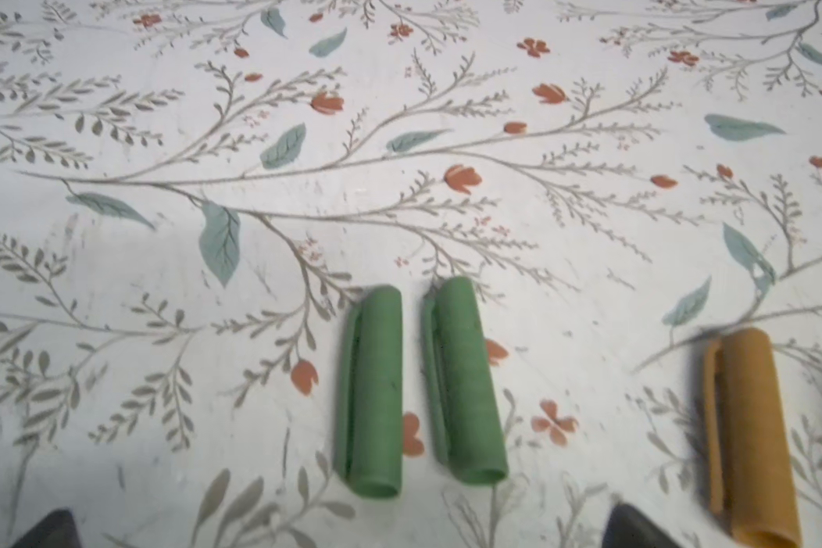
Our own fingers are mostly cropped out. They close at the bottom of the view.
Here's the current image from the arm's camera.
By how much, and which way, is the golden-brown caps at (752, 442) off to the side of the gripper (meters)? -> To be in line with the golden-brown caps at (752, 442), the fingertips should slide 0.106m right.
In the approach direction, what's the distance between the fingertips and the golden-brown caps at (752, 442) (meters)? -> The axial distance from the jaws to the golden-brown caps at (752, 442) is 0.035m.
